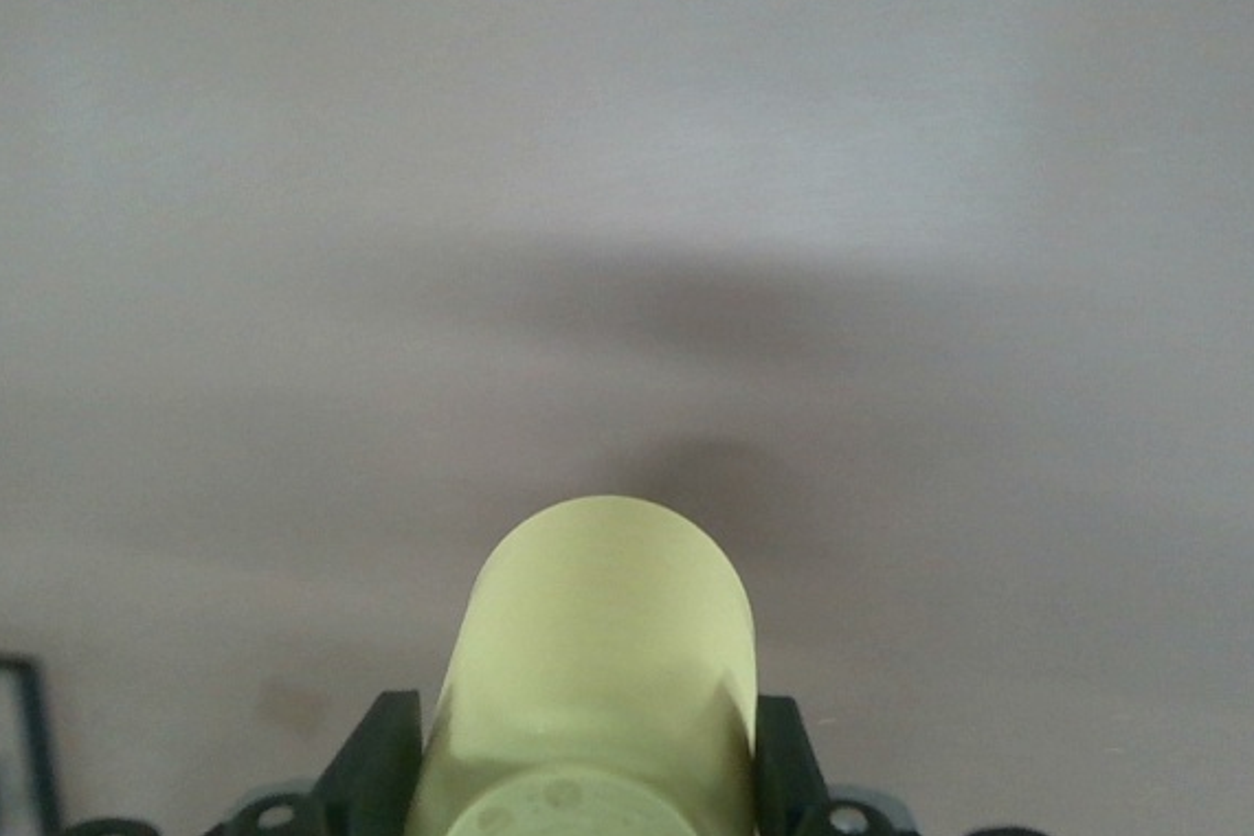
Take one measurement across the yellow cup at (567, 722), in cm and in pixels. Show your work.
Actual size ≈ 5.4 cm
Edge pixels: (435, 721), (751, 725)
Size in pixels = sqrt((751 - 435)^2 + (725 - 721)^2) = 316 px
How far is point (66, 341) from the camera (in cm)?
35.3
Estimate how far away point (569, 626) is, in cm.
15.0
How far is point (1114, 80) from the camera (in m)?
0.285
